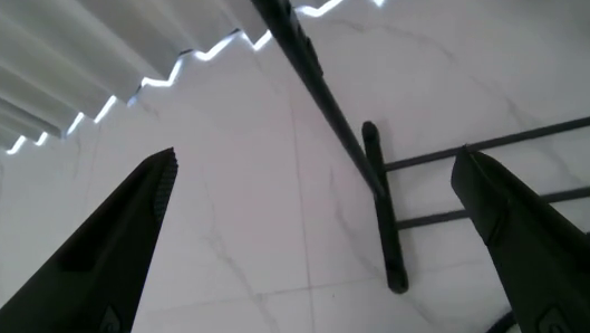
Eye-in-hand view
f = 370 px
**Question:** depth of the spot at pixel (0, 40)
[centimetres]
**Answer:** 112.5 centimetres from the camera.

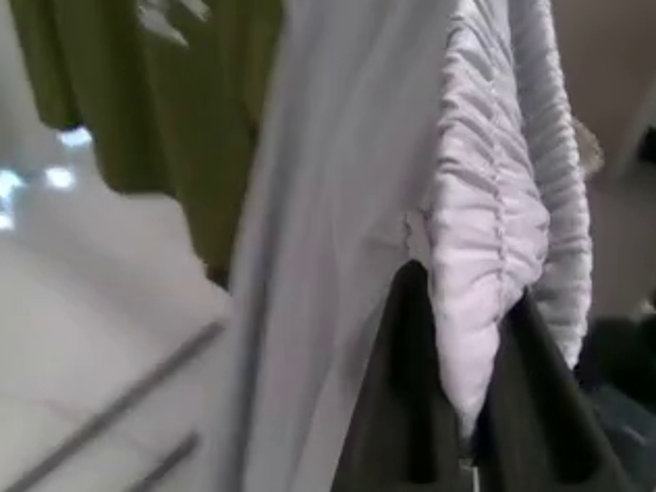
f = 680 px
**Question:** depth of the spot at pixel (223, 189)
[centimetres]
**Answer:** 81.9 centimetres from the camera.

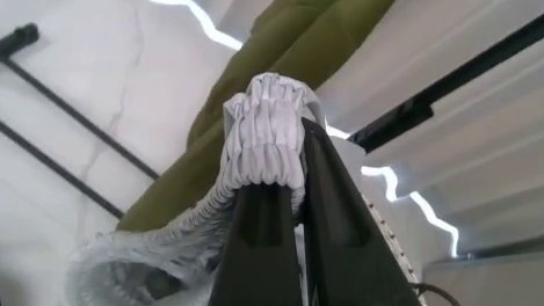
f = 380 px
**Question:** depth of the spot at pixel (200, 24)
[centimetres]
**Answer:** 136.4 centimetres from the camera.

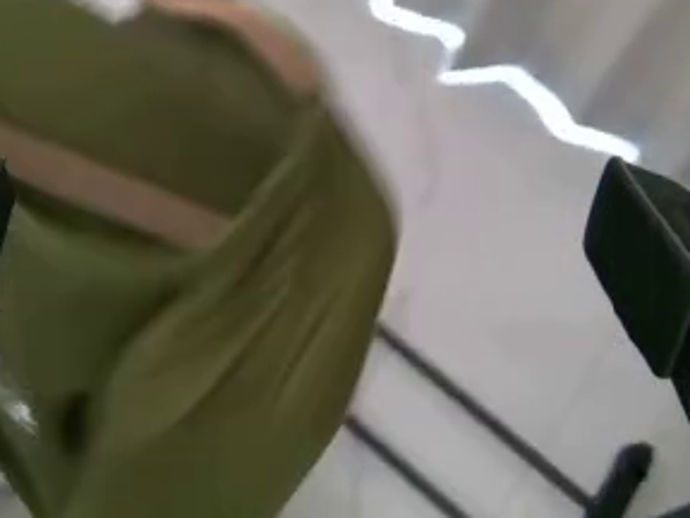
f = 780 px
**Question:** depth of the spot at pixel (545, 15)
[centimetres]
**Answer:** 142.7 centimetres from the camera.

